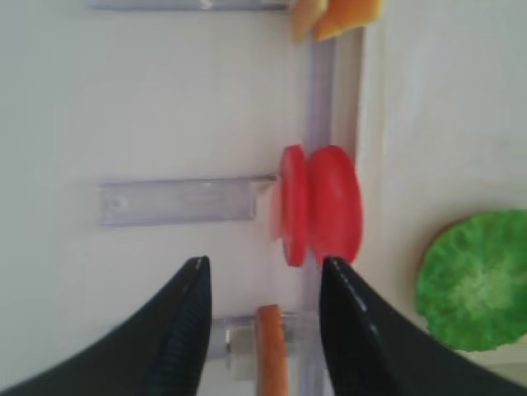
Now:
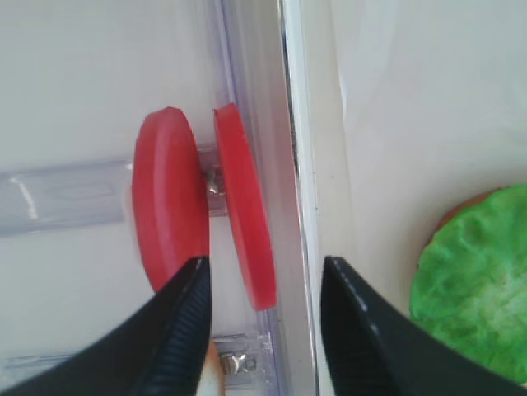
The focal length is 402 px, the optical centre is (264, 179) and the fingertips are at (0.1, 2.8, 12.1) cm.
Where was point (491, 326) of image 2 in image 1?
[466, 307]
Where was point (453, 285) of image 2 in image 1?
[444, 276]
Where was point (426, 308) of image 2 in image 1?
[427, 290]
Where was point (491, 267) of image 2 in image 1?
[468, 265]
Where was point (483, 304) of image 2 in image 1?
[462, 290]
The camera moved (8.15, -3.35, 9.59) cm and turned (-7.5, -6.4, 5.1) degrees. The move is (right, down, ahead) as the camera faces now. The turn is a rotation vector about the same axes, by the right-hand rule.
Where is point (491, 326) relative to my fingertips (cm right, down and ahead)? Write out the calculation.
Match in image 1: (466, 307)
Lens distortion: small
Without the rotation = (466, 307) rotated by (7.5, 6.4, -5.1) degrees = (527, 237)
Disparity in y = 237 - 326 = -89 px
Pixels from centre = 237 - 179 = 58 px
Depth = (focal length * move down - pixels from centre * move ahead) / disparity = (402 * (-3.35) - 58 * 9.59) / (-89) = (-1346.7 - 556.22) / (-89) = -1902.92 / (-89) = 21.4 cm
Right of the camera ~ 11.9 cm
Down from the camera ~ 7.7 cm
Offset = (right, down, depth) - fingertips = (11.9, 7.7, 21.4) - (0.1, 2.8, 12.1) = (11.8, 4.9, 9.3) cm
Would the fingertips close on that exact spot? no
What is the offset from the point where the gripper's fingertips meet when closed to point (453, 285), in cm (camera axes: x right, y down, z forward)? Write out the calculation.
Match in image 1: (444, 276)
Lens distortion: small
Without the rotation = (444, 276) rotated by (7.5, 6.4, -5.1) degrees = (503, 207)
Disparity in y = 207 - 285 = -78 px
Pixels from centre = 207 - 179 = 28 px
Depth = (focal length * move down - pixels from centre * move ahead) / disparity = (402 * (-3.35) - 28 * 9.59) / (-78) = (-1346.7 - 268.52) / (-78) = -1615.22 / (-78) = 20.7 cm
Right of the camera = (x - centre x) * depth / focal length = (453 - 264) * 20.7 / 402 = 9.7 cm
Down from the camera = (y - centre y) * depth / focal length = (285 - 179) * 20.7 / 402 = 5.5 cm
Offset = (right, down, depth) - fingertips = (9.7, 5.5, 20.7) - (0.1, 2.8, 12.1) = (9.6, 2.7, 8.6) cm
Would the fingertips close on that exact spot? no
